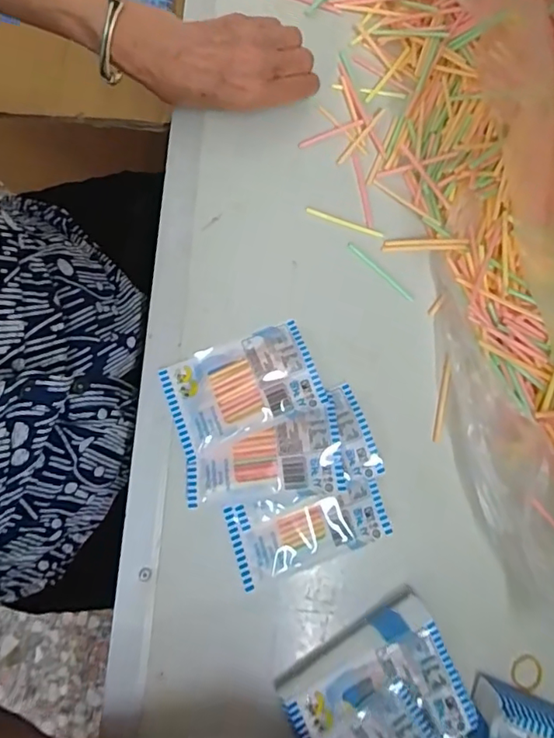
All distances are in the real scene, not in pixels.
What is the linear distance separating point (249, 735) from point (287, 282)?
11.18 inches

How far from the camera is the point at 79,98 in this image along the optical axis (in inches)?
18.95

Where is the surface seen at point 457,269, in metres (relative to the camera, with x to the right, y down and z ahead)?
(0.134, -0.079, 0.390)

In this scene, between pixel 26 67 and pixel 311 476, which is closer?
pixel 311 476

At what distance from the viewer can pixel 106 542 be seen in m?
0.490

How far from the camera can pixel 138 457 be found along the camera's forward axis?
0.388 meters

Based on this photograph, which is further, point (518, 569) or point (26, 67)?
point (26, 67)

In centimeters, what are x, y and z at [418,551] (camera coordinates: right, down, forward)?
(9.4, 11.3, 39.5)

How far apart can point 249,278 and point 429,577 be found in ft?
0.772

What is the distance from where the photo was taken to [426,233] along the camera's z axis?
39.9cm

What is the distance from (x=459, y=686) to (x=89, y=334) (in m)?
0.342

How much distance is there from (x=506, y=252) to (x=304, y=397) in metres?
0.183

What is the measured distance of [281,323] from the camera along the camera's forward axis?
15.49 inches

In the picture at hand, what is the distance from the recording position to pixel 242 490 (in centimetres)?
37.8

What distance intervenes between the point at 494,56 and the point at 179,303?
12.22 inches

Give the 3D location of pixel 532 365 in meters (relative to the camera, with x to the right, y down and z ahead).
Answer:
(0.181, -0.009, 0.388)

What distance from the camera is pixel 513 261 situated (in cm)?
38.3

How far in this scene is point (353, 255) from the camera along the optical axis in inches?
15.73

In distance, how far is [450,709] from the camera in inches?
15.49

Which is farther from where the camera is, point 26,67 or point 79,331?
point 26,67

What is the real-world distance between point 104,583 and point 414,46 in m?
0.524
